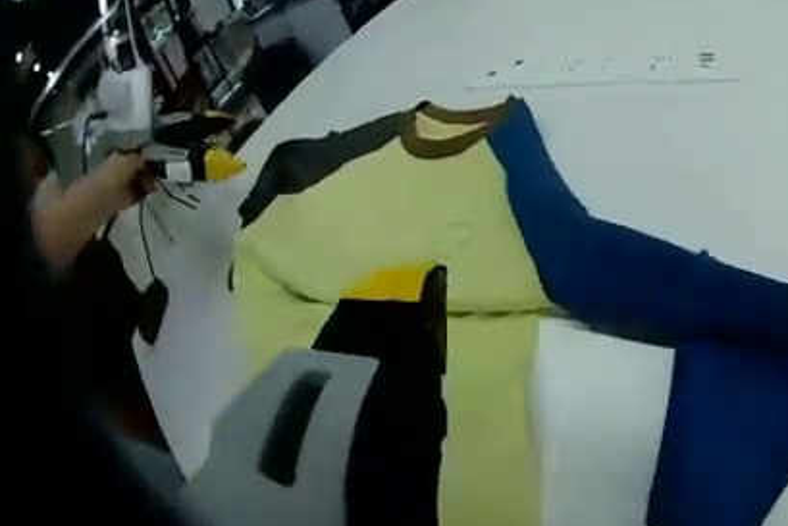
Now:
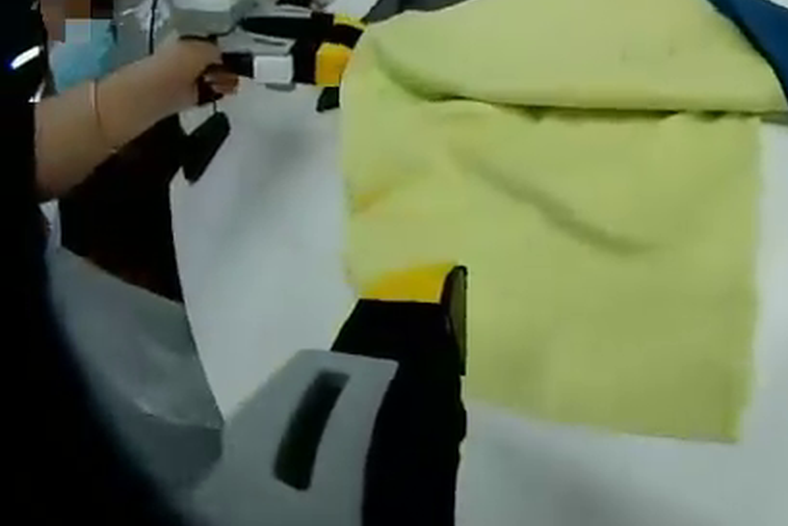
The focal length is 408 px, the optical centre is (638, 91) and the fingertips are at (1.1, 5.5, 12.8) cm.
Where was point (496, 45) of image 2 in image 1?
[343, 235]
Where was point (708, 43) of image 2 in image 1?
[498, 231]
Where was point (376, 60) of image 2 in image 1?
[254, 259]
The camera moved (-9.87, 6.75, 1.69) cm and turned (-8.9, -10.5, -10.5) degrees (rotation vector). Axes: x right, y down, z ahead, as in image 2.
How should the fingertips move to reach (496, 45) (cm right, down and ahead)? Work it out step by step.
In image 1: (343, 235)
Lens distortion: too large to triangulate
Depth ≈ 28.9 cm
Right of the camera ≈ -10.6 cm
Down from the camera ≈ -3.5 cm
From the fingertips = (right, down, depth) - fingertips = (-10.6, -3.5, 28.9) - (1.1, 5.5, 12.8) = (-11.7, -9.0, 16.1) cm
Between the fingers? no
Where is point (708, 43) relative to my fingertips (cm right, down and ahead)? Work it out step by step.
In image 1: (498, 231)
Lens distortion: too large to triangulate
Depth ≈ 24.9 cm
Right of the camera = (x - centre x) × depth / focal length = (708 - 638) × 24.9 / 408 = 4.3 cm
Down from the camera = (y - centre y) × depth / focal length = (43 - 91) × 24.9 / 408 = -2.9 cm
From the fingertips = (right, down, depth) - fingertips = (4.3, -2.9, 24.9) - (1.1, 5.5, 12.8) = (3.2, -8.4, 12.1) cm
Between the fingers? no
